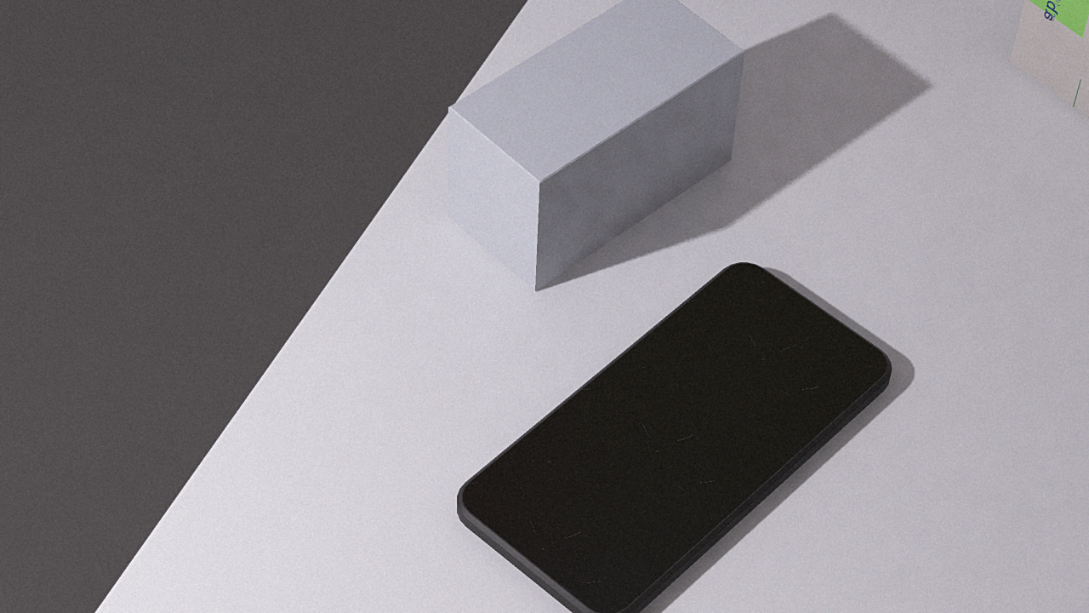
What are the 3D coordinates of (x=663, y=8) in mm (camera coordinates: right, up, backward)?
(44, 110, -914)

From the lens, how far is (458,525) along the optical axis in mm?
833

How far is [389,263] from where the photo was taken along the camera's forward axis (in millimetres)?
908

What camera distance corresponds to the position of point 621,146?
880mm

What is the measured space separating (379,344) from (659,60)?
145 mm

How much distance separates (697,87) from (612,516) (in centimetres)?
16.6

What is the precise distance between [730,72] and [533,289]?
107 millimetres

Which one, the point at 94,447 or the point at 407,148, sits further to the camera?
the point at 407,148

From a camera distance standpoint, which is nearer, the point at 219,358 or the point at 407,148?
the point at 219,358

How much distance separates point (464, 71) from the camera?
2029 mm

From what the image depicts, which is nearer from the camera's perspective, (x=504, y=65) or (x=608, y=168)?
(x=608, y=168)

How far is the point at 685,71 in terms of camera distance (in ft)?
2.930

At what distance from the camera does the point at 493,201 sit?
0.889m

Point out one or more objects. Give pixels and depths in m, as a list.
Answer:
- phone [673, 442]: 0.848 m

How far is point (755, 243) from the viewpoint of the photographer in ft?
3.016

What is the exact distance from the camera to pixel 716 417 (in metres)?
0.856

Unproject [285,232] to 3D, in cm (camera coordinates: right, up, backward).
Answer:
(-20.0, 5.7, -191.1)

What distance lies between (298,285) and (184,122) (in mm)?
198
